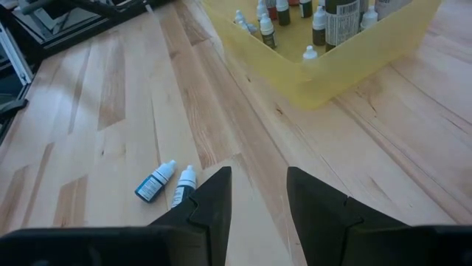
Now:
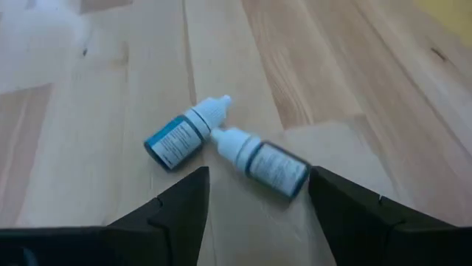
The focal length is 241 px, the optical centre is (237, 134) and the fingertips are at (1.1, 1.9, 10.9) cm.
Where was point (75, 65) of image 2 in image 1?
[98, 161]
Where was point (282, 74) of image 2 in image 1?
[203, 141]
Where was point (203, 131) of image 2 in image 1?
[161, 180]
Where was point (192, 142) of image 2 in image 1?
[157, 186]
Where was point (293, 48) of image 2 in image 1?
[209, 125]
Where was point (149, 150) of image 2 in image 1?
[137, 194]
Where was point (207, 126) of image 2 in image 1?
[163, 177]
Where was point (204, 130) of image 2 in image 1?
[162, 179]
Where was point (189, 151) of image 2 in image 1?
[156, 191]
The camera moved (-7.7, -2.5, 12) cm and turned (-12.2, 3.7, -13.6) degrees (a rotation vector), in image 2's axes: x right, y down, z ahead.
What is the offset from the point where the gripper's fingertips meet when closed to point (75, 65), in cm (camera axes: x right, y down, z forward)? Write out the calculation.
Match in image 1: (98, 161)
Lens distortion: small
Corrected for the turn = (98, 161) rotated by (12.2, -3.7, 13.6) degrees = (78, 73)
Parallax in y = 73 - 65 = 8 px, too small to triangulate
Depth ≈ 16.8 cm
Right of the camera = (x - centre x) · depth / focal length = (75 - 237) · 16.8 / 241 = -11.3 cm
Down from the camera = (y - centre y) · depth / focal length = (65 - 134) · 16.8 / 241 = -4.8 cm
From the fingertips = (right, down, depth) - fingertips = (-11.3, -4.8, 16.8) - (1.1, 1.9, 10.9) = (-12.4, -6.7, 5.9) cm
Between the fingers? no
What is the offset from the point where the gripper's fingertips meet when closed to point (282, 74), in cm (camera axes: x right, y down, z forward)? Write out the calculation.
Match in image 1: (203, 141)
Lens distortion: small
Corrected for the turn = (203, 141) rotated by (12.2, -3.7, 13.6) degrees = (192, 79)
Parallax in x = 192 - 282 = -90 px
Pixels from centre = 192 - 237 = -45 px
Depth = (focal length · move right - pixels from centre · move ahead) / parallax = (241 · (-7.7) - (-45) · 12) / (-90) = (-1855.7 - (-540)) / (-90) = -1315.7 / (-90) = 14.6 cm
Right of the camera = (x - centre x) · depth / focal length = (282 - 237) · 14.6 / 241 = 2.7 cm
Down from the camera = (y - centre y) · depth / focal length = (74 - 134) · 14.6 / 241 = -3.6 cm
From the fingertips = (right, down, depth) - fingertips = (2.7, -3.6, 14.6) - (1.1, 1.9, 10.9) = (1.6, -5.5, 3.7) cm
Between the fingers? no
